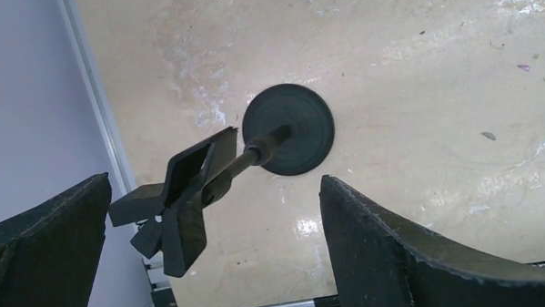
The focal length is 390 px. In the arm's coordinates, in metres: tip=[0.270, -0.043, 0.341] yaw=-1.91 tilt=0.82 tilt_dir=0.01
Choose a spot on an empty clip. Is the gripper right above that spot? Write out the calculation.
Empty clip: pixel (186, 195)
Where the gripper would land: (320, 116)
Gap right in the image ≈ -0.028 m
Gap up in the image ≈ -0.017 m
Image right, in the arm's axes = (cos(yaw), sin(yaw)) = (cos(-1.91), sin(-1.91)) = (-0.333, -0.943)
Image up, in the arm's axes = (-sin(yaw), cos(yaw)) = (0.943, -0.333)
Move = gap right × image right + gap up × image up = -0.028 × (-0.333, -0.943) + (-0.017) × (0.943, -0.333) = (-0.007, 0.032) m
New position = tip + move = (0.270, -0.043) + (-0.007, 0.032) = (0.263, -0.011) m
Length of the move = √((-0.007)² + 0.032²) = 0.033 m
Lined up (within 0.02 m)? 0.033 ≥ 0.02, so no
